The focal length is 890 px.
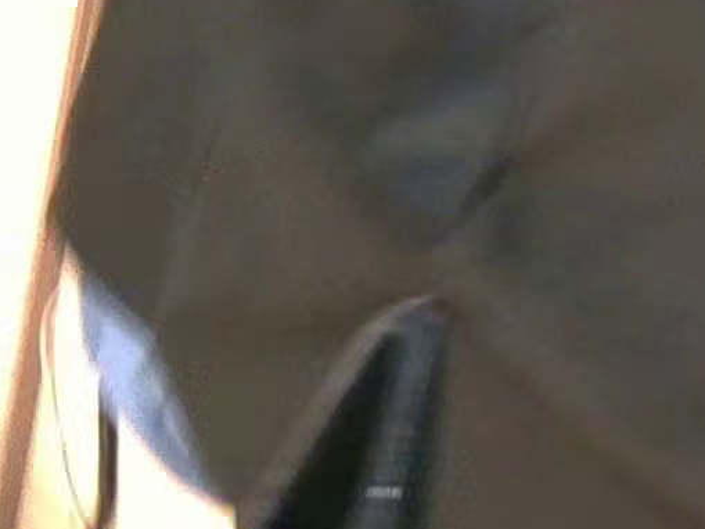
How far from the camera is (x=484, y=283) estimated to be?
332 millimetres

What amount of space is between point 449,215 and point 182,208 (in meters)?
0.129

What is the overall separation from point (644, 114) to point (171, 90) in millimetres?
210

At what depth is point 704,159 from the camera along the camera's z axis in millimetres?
274

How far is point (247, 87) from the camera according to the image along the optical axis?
38.4 centimetres

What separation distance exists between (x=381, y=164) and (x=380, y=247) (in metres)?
0.032

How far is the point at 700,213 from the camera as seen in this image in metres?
0.278

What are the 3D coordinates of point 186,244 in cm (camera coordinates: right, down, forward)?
(-6.8, -0.8, 41.4)

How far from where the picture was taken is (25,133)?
1408 millimetres

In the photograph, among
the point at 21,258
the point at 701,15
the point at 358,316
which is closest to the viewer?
the point at 701,15

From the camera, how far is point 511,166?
1.042 feet

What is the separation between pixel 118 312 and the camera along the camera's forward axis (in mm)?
454

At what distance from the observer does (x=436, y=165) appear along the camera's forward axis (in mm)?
337

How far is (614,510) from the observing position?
12.46 inches

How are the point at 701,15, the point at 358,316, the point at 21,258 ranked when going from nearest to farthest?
the point at 701,15
the point at 358,316
the point at 21,258

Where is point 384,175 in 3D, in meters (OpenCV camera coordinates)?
(0.013, -0.034, 0.352)

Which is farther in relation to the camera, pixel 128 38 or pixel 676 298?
pixel 128 38

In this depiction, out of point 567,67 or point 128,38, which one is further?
point 128,38

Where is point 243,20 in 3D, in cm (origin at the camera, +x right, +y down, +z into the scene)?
(-4.0, -9.6, 38.2)

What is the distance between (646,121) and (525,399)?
11.3 centimetres

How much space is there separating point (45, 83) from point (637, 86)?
48.02 inches

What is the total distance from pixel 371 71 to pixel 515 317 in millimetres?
107

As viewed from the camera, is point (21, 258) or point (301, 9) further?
point (21, 258)
